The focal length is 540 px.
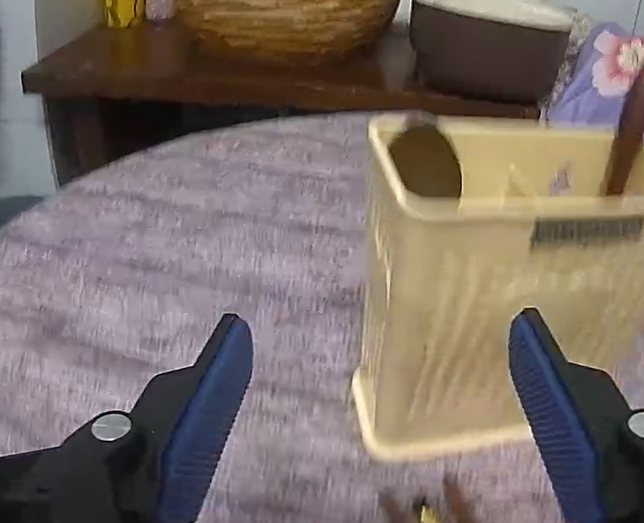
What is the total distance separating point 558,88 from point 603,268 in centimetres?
64.2

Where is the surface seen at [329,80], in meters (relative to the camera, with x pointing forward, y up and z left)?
(0.718, 0.248, -0.008)

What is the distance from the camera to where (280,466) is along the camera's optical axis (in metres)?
0.26

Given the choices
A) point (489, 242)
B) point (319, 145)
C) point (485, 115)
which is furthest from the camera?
point (485, 115)

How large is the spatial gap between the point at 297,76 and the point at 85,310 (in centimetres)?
50.5

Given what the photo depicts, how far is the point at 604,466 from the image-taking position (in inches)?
2.77

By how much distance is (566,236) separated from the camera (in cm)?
18.2

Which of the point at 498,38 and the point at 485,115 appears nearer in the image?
the point at 498,38

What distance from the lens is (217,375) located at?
0.10 metres

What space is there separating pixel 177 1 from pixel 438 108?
17.10 inches

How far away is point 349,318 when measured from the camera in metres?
0.35

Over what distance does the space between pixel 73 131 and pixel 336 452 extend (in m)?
0.82

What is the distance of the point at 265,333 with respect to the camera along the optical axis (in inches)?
13.05

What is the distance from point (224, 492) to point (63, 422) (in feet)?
0.32

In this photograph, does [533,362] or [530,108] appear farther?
[530,108]

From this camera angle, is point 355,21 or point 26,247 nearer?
point 26,247

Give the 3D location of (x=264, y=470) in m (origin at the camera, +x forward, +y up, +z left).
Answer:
(0.255, -0.105, 0.030)

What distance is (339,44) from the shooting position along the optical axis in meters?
0.75

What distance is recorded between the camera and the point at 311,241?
41.2cm

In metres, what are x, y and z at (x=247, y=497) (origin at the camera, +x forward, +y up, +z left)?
(0.242, -0.114, 0.038)

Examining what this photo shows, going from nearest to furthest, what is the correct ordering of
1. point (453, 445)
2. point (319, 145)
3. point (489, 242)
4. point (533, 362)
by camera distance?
point (533, 362) < point (489, 242) < point (453, 445) < point (319, 145)

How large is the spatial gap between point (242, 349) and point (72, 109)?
80.0 centimetres

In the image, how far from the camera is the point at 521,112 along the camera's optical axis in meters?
0.70
